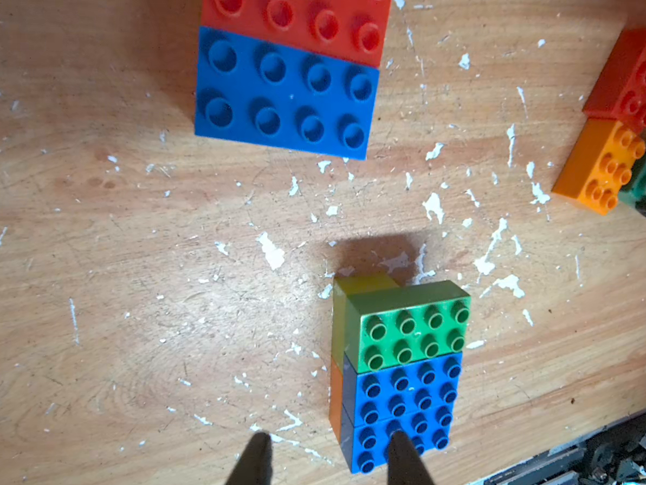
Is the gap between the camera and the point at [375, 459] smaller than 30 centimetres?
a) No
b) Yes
b
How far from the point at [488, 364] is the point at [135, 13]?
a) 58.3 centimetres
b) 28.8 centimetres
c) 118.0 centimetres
b
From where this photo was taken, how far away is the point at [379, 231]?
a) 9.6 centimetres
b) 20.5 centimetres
b
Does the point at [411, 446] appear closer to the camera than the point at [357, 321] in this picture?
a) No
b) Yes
b
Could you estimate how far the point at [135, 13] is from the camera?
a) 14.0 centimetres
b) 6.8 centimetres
a
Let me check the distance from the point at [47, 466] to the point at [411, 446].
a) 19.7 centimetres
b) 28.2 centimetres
a
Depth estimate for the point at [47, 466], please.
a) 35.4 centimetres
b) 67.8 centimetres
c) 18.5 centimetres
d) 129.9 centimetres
c
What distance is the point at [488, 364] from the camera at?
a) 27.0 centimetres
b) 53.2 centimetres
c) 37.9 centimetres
a
